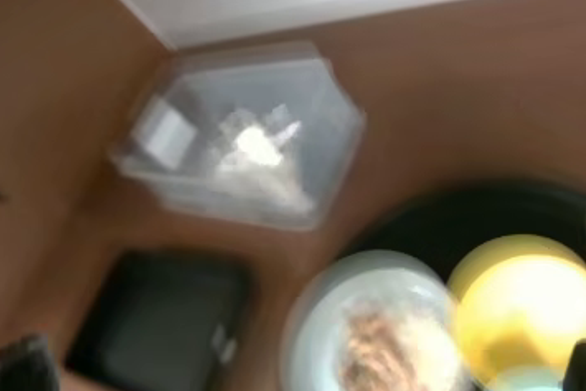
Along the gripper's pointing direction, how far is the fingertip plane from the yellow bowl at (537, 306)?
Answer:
Roughly 11.6 in ahead of the tips.
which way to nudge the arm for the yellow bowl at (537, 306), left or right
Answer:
I'm going with right.
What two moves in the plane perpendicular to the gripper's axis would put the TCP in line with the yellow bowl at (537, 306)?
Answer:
You'd move 7.6 in right and 8.7 in down.
